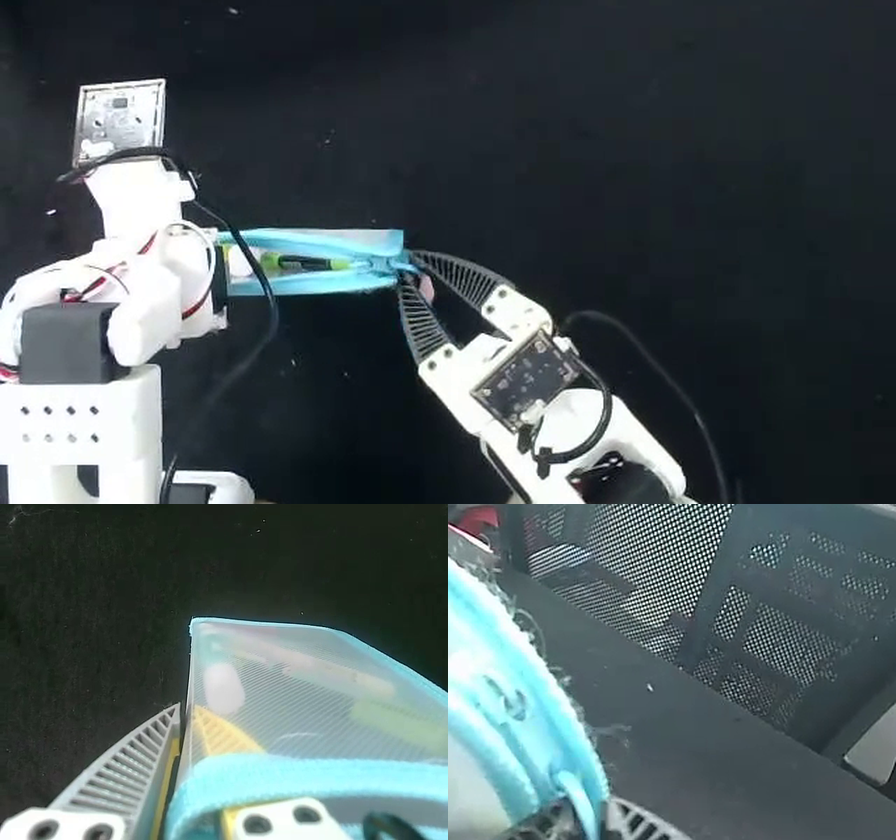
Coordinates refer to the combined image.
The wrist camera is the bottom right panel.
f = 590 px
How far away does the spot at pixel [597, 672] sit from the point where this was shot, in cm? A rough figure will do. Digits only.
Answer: 46
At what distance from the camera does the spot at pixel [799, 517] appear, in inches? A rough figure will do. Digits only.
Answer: 19
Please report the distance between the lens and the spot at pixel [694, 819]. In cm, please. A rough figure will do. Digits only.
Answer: 36
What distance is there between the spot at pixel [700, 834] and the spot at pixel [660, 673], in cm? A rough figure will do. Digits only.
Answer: 17
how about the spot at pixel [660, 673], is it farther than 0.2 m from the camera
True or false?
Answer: True
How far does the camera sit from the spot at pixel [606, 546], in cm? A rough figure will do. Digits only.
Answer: 60
